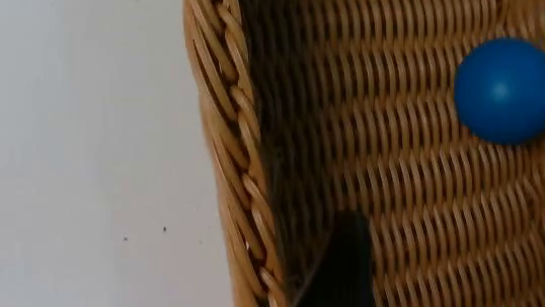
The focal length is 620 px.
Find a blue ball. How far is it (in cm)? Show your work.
Position in the image: (508, 84)
Opposite edges: (507, 39), (507, 143)
Size in the image = 143 - 39 = 104 px
Physical size ≈ 4.4 cm
Depth = focal length · physical size / size in the image = 620 · 4.4 / 104 = 26.2 cm
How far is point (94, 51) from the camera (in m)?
0.228
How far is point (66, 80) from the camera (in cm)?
22.3
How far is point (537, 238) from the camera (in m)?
0.293
